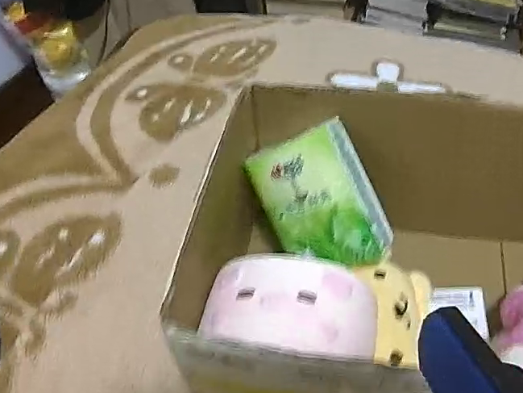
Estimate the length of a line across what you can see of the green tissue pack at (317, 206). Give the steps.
Physical size ≈ 5.7 cm
Opposite edges: (273, 228), (370, 182)
Apparent size = √((370 − 273)² + (228 − 182)²) = 107 px
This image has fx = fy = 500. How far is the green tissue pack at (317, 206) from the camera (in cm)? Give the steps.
Depth = focal length × physical size / apparent size = 500 × 5.7 / 107 = 26.6 cm
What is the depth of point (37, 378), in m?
0.27
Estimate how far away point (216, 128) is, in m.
0.43
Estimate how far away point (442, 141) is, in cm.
24.9
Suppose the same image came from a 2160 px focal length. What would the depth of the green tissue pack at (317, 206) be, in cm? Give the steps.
Depth = focal length × physical size / apparent size = 2160 × 5.7 / 107 = 115.1 cm
